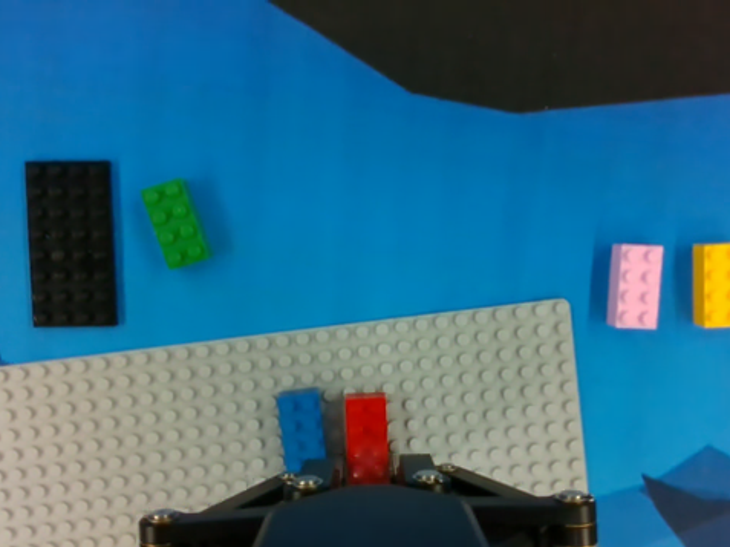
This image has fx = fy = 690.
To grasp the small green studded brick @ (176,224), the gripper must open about 1.6 cm.
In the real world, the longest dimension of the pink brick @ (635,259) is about 3.2 cm.
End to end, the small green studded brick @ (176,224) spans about 3.2 cm.
